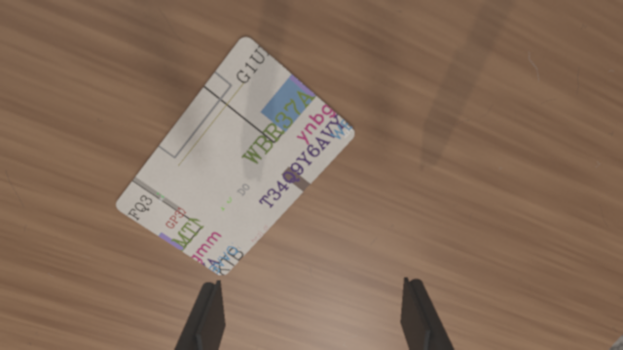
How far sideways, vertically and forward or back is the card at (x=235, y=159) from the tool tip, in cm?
3.0 cm to the left, 3.8 cm up, 3.6 cm forward
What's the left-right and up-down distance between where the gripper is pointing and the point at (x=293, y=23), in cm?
0.6 cm to the left, 8.7 cm up
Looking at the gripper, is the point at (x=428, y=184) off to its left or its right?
right
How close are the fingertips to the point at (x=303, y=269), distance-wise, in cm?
4.1 cm
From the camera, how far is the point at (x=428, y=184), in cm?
15.2 cm
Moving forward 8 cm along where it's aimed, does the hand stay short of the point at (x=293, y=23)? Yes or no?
no
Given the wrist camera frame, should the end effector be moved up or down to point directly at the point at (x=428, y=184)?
up
